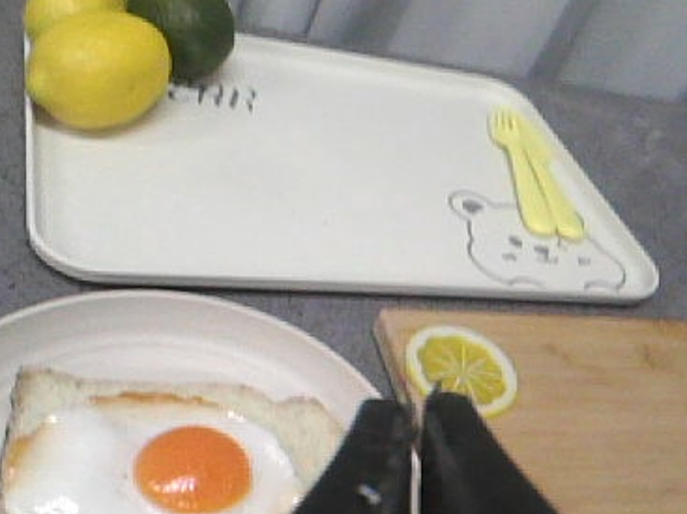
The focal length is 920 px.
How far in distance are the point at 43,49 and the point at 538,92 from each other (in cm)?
43.4

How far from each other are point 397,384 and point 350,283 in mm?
69

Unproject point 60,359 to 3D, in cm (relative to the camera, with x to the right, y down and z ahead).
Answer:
(-11.5, 4.2, 38.7)

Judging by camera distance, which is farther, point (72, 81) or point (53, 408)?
point (72, 81)

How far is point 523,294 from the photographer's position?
52.0 cm

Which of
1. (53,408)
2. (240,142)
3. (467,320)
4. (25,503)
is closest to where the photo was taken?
(25,503)

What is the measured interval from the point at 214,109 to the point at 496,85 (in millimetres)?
252

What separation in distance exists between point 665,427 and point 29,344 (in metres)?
0.303

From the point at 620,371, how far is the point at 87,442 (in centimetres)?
27.9

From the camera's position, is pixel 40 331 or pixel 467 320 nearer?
pixel 40 331

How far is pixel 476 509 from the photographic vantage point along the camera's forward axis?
3.43 inches

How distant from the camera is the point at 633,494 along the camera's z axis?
0.414 m

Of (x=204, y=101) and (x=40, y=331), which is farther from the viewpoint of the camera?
(x=204, y=101)

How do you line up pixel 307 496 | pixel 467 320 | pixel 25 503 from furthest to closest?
pixel 467 320 > pixel 25 503 > pixel 307 496

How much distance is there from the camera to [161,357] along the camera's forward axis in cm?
40.6

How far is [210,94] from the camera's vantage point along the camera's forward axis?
0.604 metres

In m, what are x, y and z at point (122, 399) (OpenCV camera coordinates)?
(-0.085, 0.055, 0.364)

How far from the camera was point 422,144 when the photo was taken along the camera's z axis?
0.641 meters

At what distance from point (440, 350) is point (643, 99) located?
51.0 cm

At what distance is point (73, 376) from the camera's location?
0.383 m

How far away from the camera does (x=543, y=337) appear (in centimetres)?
48.5

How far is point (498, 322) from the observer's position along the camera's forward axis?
0.483m

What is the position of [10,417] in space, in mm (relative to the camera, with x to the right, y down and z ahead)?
(-121, 59, 348)
